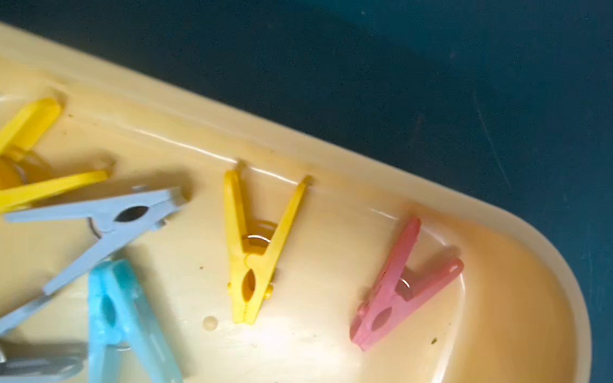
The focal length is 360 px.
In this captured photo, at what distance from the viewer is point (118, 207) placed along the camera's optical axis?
0.15m

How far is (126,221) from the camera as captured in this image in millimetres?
156

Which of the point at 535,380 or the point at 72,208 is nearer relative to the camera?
the point at 535,380

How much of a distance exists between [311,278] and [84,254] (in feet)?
0.29

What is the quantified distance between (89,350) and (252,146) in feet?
0.34

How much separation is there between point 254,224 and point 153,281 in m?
0.05

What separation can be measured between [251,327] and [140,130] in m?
0.09

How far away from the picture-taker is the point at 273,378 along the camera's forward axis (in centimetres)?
16.4

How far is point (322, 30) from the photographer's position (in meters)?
0.15

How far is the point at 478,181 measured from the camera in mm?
157

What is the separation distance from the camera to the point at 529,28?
0.495ft

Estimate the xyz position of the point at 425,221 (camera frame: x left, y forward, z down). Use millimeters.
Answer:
(-54, 155, 12)

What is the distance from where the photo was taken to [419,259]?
0.16 m

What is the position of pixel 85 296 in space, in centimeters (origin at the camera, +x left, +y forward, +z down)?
(8.6, 16.3, 4.0)

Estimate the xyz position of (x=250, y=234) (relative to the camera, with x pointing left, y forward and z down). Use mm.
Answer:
(22, 159, 17)

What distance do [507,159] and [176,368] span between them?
0.17m

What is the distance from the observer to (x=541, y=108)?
153 millimetres

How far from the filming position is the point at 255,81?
0.16 meters

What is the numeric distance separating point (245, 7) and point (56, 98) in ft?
0.25

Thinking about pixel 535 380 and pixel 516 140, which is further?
pixel 516 140
